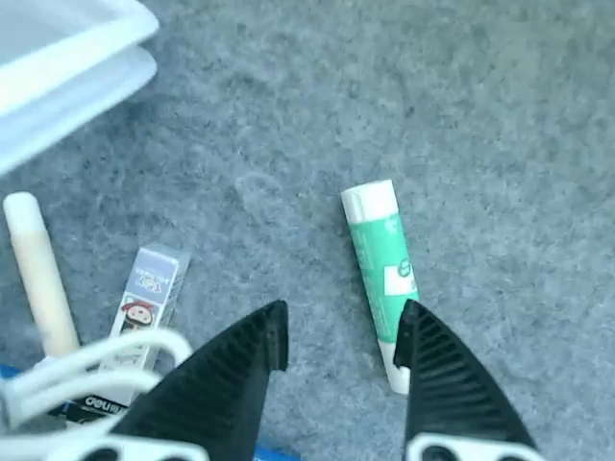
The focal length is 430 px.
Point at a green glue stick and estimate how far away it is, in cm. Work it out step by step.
Pixel: (370, 204)
Edges: (366, 293), (414, 281)
Span in the image = √((414 − 366)² + (293 − 281)²) = 49 px
True span ≈ 1.9 cm
Depth = focal length × true span / span in the image = 430 × 1.9 / 49 = 16.7 cm
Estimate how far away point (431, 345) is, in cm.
10.6
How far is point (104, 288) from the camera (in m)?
0.173
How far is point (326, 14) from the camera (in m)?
0.167
